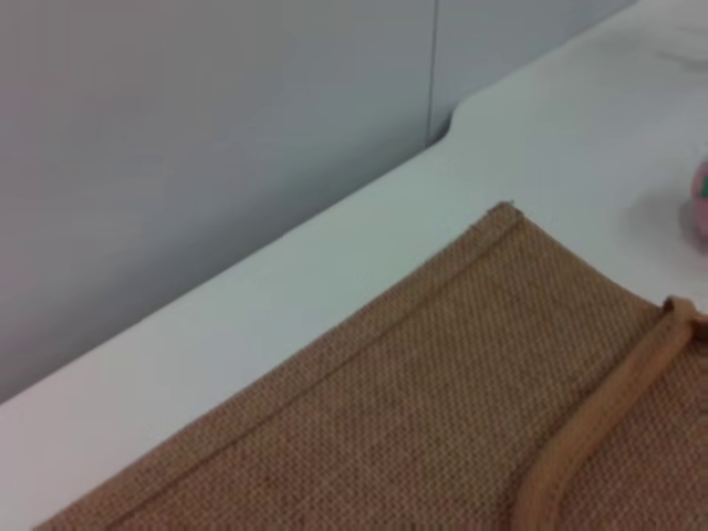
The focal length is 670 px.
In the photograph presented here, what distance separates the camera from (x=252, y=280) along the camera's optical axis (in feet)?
1.153

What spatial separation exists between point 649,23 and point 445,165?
29.1cm

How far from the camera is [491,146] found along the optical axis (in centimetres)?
44.2

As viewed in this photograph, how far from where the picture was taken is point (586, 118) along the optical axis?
46.4cm

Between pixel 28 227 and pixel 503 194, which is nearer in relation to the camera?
pixel 28 227

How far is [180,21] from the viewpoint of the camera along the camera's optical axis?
0.299 metres

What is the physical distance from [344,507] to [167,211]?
17.7cm

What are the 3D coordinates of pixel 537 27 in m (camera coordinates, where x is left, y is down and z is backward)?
(-0.145, -0.184, -0.516)

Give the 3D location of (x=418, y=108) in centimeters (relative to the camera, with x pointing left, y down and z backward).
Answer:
(-4.9, -10.8, -45.6)

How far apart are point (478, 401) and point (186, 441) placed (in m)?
0.119

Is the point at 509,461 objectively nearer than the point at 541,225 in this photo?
Yes

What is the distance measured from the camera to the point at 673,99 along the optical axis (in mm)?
479

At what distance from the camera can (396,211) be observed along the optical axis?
15.42 inches

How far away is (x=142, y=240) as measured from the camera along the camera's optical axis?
34.1 centimetres

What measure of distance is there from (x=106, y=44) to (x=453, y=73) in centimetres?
25.7

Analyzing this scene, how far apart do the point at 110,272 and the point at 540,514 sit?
0.742 ft

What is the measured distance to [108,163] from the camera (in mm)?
307

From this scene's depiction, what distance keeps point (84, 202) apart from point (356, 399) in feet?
0.498

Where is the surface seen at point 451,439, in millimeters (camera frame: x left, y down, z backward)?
(-41, 67, -264)

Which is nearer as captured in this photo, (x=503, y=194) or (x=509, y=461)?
(x=509, y=461)

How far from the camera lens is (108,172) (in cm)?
30.9
